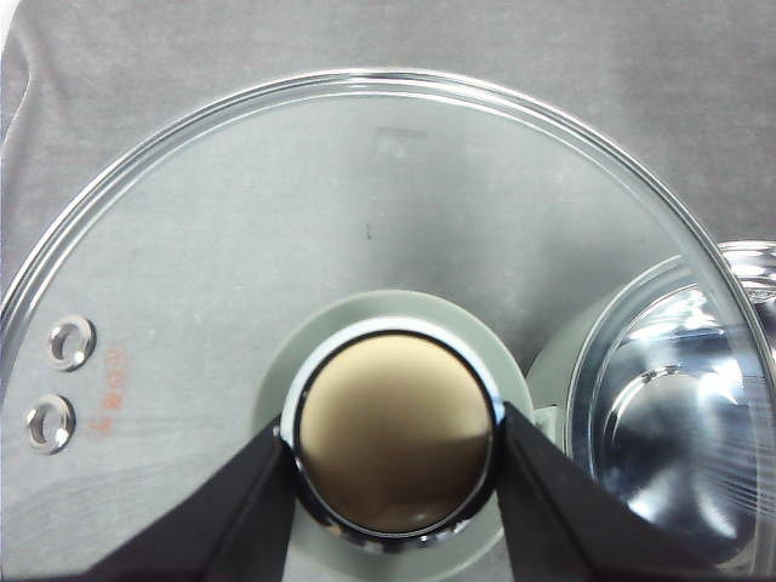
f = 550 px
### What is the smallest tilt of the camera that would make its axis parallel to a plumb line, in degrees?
about 21°

